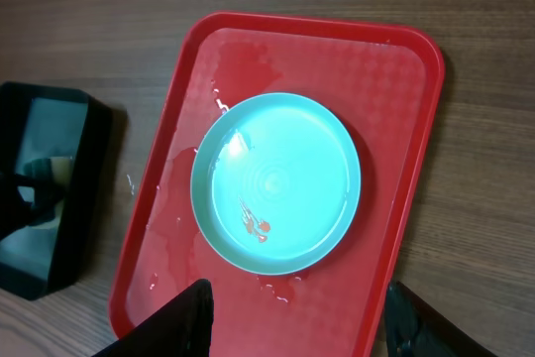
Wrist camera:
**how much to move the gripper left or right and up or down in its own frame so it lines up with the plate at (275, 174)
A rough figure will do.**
3 centimetres to the left, then 7 centimetres down

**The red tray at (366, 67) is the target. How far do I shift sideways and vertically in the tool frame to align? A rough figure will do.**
7 centimetres to the right, then 4 centimetres up

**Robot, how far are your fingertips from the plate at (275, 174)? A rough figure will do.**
25 centimetres

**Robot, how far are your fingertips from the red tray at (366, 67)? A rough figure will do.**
28 centimetres

